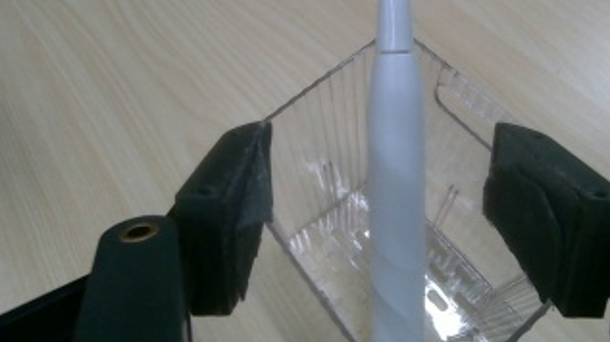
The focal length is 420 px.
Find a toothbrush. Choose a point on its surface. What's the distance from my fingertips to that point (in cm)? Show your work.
Where the fingertips would meet: pixel (374, 147), depth ≈ 11.2 cm
Toothbrush: pixel (395, 98), depth ≈ 16.2 cm
Ahead = object depth − fingertip depth = 16.2 − 11.2 = 5.0 cm
Right of the fingertips ≈ 1.2 cm
Down from the fingertips ≈ -1.6 cm
Distance = √(ahead² + right² + down²) = √(5.0² + 1.2² + (-1.6)²) = 5.4 cm
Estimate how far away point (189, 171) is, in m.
0.272
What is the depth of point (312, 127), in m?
0.185
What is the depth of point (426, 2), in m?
0.350
